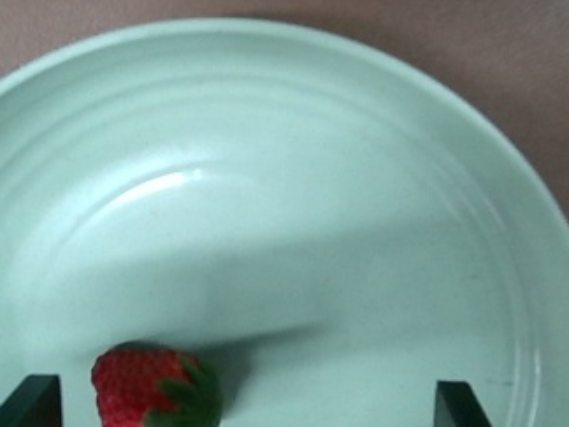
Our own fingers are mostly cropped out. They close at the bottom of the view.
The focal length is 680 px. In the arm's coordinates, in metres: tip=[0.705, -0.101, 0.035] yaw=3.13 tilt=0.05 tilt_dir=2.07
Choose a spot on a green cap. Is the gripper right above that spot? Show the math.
Green cap: pixel (190, 415)
Where the gripper would land: (253, 366)
Error right in the image ~ -0.016 m
Error up in the image ~ -0.003 m
Image right, in the arm's axes = (cos(yaw), sin(yaw)) = (cos(3.13), sin(3.13)) = (-1.000, 0.012)
Image up, in the arm's axes = (-sin(yaw), cos(yaw)) = (-0.012, -1.000)
Move = error right * image right + error up * image up = -0.016 * (-1.000, 0.012) + (-0.003) * (-0.012, -1.000) = (0.016, 0.003) m
Target = tip + move = (0.705, -0.101) + (0.016, 0.003) = (0.721, -0.098) m
Distance to move = sqrt(0.016**2 + 0.003**2) = 0.016 m
Lined up (within 0.02 m)? 0.016 < 0.02, so yes
